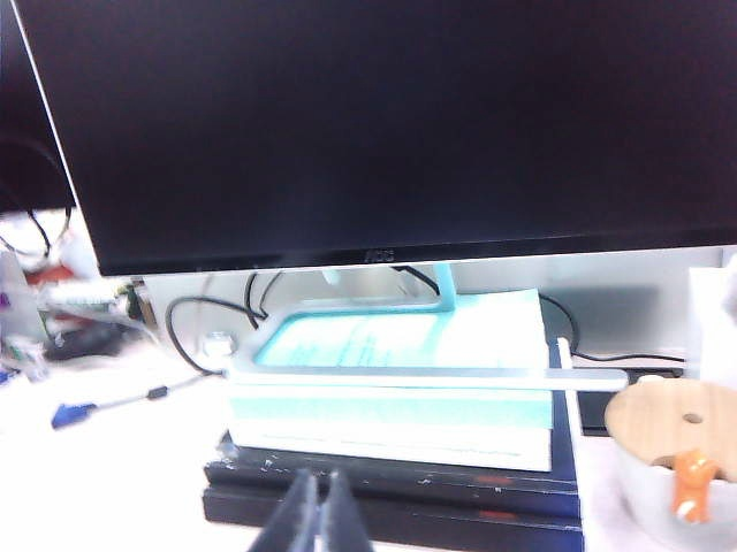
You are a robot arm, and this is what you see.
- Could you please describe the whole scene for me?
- A large monitor with a dark screen hangs over a bright, overexposed desk. Beneath it, a stack of papers sits on dark, flat objects, with part of a pale stand resting across the papers. Black cables run behind the stack, and a white container with a wooden lid stands at the right.
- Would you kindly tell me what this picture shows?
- The picture shows a cluttered desk with a monitor, a stack of papers, some cables and a white cup with a wooden lid.
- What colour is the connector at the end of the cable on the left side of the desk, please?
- Blue
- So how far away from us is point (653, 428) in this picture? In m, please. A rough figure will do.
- As far as I can tell, point (653, 428) is 0.35 m from the camera.
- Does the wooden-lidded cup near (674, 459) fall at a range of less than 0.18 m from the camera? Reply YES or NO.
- NO
